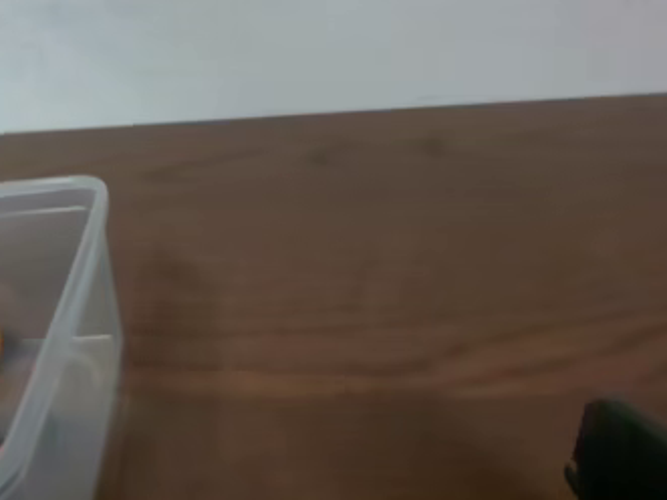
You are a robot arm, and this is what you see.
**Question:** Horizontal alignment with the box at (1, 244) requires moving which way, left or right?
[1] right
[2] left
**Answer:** 2

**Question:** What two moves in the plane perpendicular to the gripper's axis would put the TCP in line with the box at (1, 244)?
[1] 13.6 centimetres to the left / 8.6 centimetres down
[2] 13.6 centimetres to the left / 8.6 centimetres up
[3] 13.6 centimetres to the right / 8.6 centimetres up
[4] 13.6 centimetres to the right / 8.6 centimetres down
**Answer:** 1

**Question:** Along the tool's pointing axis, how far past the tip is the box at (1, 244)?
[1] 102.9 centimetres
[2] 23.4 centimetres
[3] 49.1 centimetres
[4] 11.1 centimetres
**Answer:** 2

